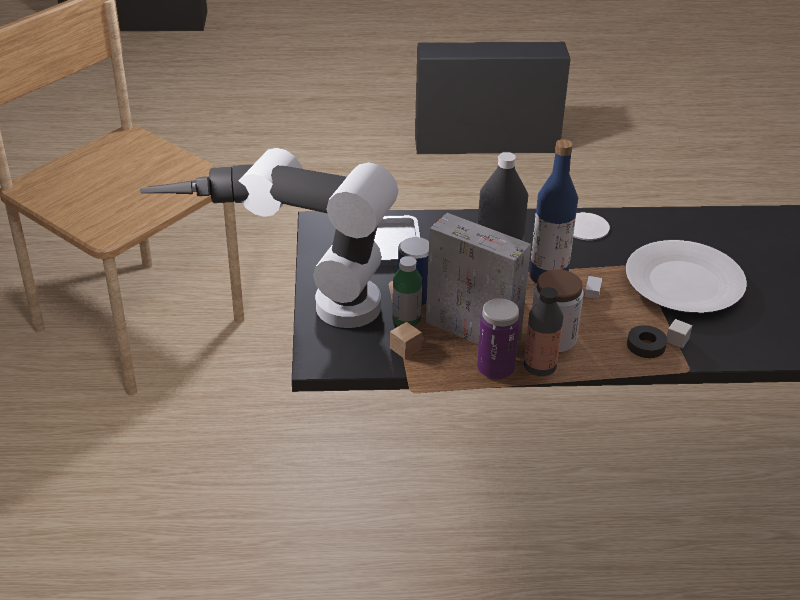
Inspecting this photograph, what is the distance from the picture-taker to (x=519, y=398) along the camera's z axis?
298.2 cm

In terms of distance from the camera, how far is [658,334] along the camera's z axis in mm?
2141

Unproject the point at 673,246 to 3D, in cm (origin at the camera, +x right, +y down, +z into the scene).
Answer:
(55.4, -10.8, 236.4)

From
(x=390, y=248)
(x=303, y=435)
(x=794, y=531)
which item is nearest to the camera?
(x=390, y=248)

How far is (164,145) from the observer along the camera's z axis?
304.1cm

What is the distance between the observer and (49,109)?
4097 millimetres

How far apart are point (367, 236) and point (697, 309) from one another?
648 millimetres

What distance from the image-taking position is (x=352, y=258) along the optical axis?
2.094 m

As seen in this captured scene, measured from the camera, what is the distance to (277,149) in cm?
226.1

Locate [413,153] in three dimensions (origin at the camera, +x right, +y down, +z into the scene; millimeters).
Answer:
(45, -490, 3906)

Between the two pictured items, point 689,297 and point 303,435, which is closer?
point 689,297

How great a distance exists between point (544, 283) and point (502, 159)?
0.759ft

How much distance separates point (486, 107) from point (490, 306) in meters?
1.905

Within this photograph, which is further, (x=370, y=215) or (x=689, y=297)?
(x=689, y=297)

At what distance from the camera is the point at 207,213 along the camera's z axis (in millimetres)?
3610

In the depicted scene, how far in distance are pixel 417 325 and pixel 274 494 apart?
74.5 cm

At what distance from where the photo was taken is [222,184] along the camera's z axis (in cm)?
221.4
